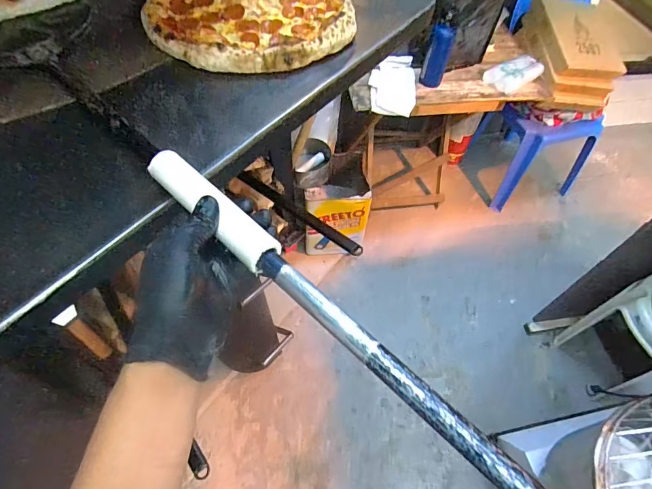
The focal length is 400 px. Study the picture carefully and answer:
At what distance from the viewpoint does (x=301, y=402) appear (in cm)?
139.4

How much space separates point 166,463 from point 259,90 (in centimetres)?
41.4

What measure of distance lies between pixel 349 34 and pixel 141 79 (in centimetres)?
28.2

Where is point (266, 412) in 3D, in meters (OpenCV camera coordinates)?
(-0.203, 0.574, 1.380)

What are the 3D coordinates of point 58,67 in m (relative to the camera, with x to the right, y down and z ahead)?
(-0.334, -0.221, 0.504)

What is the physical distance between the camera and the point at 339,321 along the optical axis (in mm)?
290

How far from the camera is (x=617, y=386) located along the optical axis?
4.353 feet

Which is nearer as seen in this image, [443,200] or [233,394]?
[233,394]

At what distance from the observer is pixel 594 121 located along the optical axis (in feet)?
5.37

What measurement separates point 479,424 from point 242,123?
140.7 centimetres

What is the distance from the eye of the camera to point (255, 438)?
52.77 inches

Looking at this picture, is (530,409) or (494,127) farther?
(494,127)

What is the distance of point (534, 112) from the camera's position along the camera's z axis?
1.61m

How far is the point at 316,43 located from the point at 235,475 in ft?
4.17

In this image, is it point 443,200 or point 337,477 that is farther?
point 443,200

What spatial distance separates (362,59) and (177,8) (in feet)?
0.92

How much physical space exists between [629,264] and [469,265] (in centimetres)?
56.3

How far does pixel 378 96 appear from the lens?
125.5 centimetres

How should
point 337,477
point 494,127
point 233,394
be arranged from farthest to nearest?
point 494,127 > point 233,394 > point 337,477

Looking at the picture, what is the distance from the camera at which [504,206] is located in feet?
6.23

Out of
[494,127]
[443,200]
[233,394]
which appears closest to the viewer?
[233,394]

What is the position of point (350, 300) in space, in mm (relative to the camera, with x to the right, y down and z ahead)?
(102, 230, 1658)

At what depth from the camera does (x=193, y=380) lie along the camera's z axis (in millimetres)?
291
